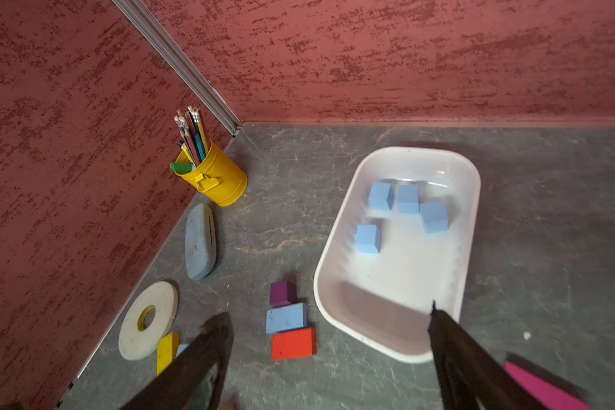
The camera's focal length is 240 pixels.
Q1. If a tool sits on the right side of the blue cube seen at x=369, y=232 in the camera's view and pushes it sideways, will the blue cube seen at x=369, y=232 move away from the gripper?
Options: no | yes
A1. no

Q2. Suppose a caption reads 'the red block seen at x=293, y=343 appears on the right side of the blue brick seen at x=407, y=191'. Is the caption in error?
Options: no | yes
A2. yes

Q3. Would moving the blue brick seen at x=407, y=191 a bit to the left, as the camera sees it, bring it sideways closer to the red block seen at x=293, y=343?
Options: yes | no
A3. yes

Q4. A scanner reads this picture one horizontal line at a time, beginning with the bottom line. Which of the blue block seen at x=286, y=318 or the blue cube seen at x=369, y=232 does it reach first?
Options: the blue block | the blue cube
A4. the blue block

